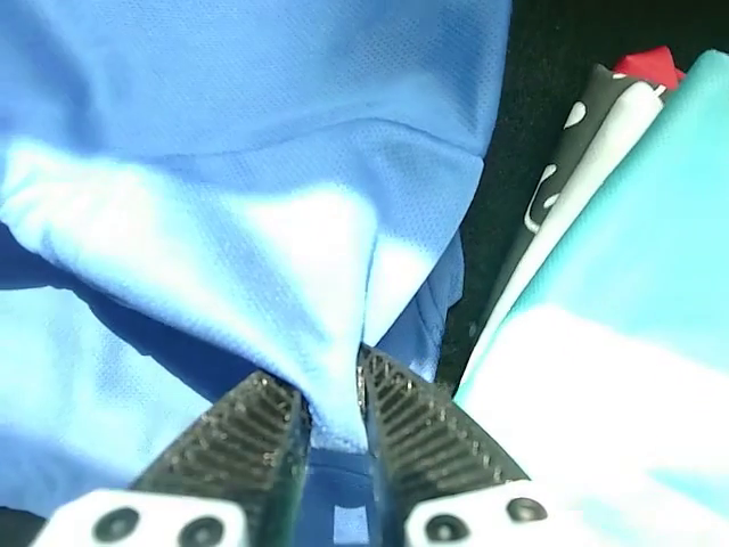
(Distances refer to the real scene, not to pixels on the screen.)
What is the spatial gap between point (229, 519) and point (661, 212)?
0.463ft

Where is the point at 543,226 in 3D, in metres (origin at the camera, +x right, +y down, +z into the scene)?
(0.064, -0.014, 0.181)

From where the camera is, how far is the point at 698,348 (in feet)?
0.472

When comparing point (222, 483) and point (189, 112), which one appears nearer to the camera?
point (222, 483)

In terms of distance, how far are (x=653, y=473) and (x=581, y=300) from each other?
0.161 ft

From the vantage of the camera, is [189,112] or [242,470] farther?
[189,112]

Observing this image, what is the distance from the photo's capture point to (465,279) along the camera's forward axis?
212 millimetres

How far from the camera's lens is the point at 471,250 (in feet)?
0.704

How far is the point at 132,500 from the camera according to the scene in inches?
2.97

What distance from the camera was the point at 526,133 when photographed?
0.708 feet

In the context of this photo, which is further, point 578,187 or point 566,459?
point 578,187

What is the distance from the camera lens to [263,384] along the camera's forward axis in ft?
0.372

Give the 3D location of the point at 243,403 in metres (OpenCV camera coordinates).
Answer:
(-0.024, 0.028, 0.105)

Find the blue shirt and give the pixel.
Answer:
(229,205)

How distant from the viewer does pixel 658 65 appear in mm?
209

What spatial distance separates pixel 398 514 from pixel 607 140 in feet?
0.487

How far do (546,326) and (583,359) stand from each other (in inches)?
0.51

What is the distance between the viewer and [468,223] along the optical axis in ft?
0.702
